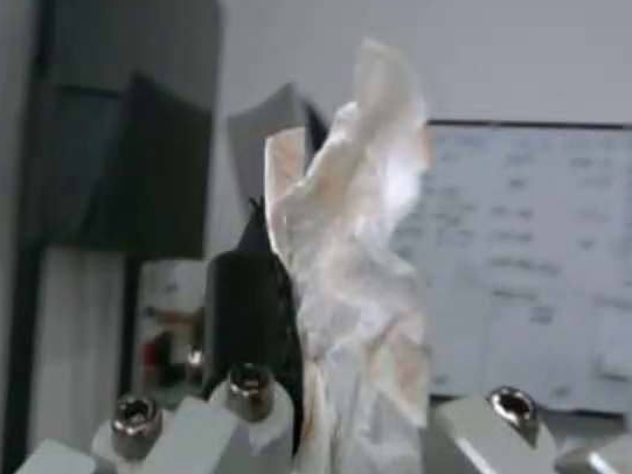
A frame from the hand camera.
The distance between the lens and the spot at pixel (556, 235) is 9 ft.
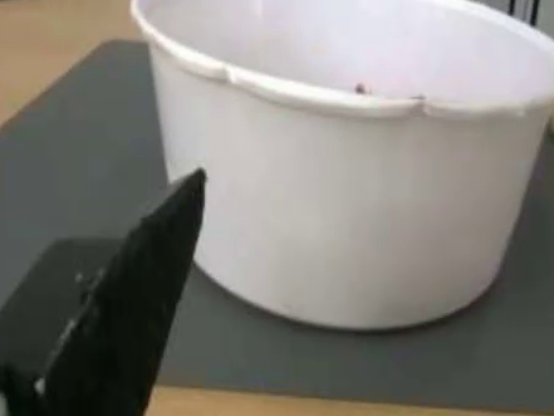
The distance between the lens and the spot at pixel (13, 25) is 2 ft.
